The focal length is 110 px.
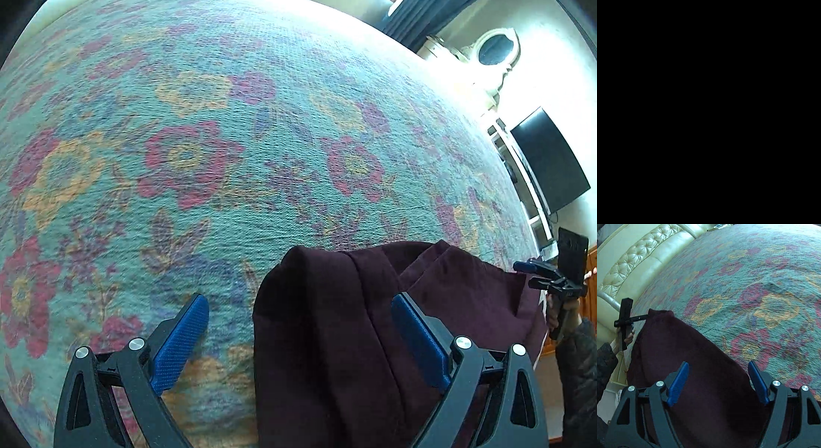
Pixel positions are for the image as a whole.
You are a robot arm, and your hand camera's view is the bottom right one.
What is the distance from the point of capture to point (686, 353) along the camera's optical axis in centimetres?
18.5

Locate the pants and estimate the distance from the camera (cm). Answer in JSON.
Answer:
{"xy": [701, 362], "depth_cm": 16.0}

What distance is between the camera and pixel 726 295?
19.1 centimetres

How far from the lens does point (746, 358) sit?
0.410ft

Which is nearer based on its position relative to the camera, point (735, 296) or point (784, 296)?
point (784, 296)

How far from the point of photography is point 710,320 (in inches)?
7.31

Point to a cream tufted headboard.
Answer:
(632, 263)

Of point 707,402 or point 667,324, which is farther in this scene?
point 667,324

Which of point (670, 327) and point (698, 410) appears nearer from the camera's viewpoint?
point (698, 410)

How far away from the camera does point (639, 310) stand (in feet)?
2.058

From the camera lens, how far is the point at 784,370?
0.092m

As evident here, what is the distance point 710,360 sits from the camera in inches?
5.97

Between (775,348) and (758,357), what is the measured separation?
0.075 ft

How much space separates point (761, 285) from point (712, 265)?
0.209 metres

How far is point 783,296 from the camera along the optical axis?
0.410 feet

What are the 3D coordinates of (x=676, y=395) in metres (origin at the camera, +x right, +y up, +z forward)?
(-0.028, -0.050, 0.077)

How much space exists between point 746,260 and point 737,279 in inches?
3.40

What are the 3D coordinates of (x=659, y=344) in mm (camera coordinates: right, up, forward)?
(-122, -21, 240)

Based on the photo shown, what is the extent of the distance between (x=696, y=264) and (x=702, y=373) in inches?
16.70
